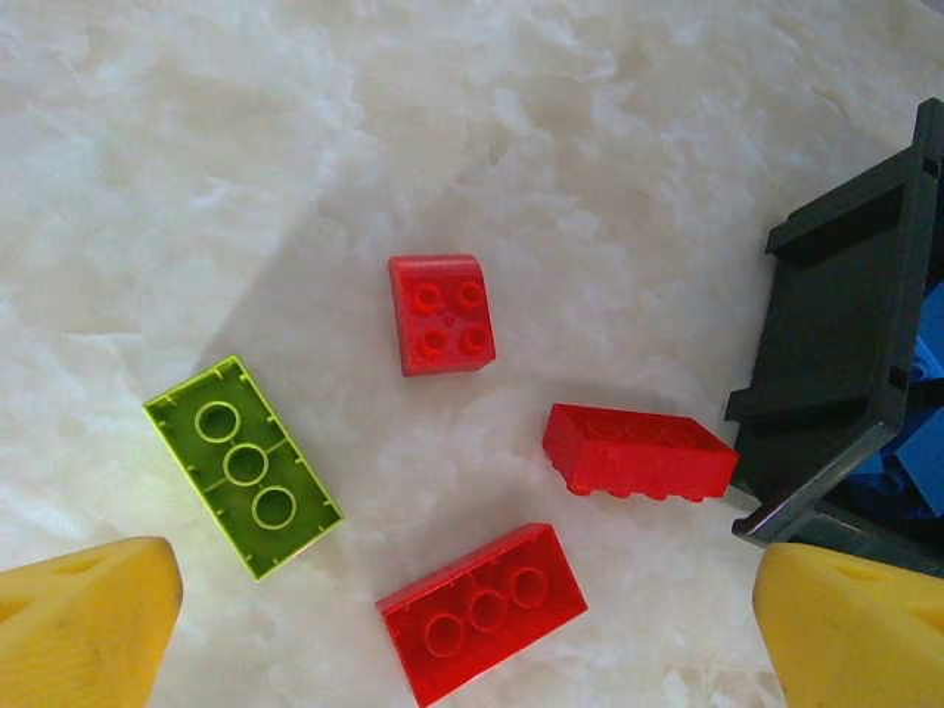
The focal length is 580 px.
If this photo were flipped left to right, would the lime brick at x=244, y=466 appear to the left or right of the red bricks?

right

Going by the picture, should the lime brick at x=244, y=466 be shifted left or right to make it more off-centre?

left

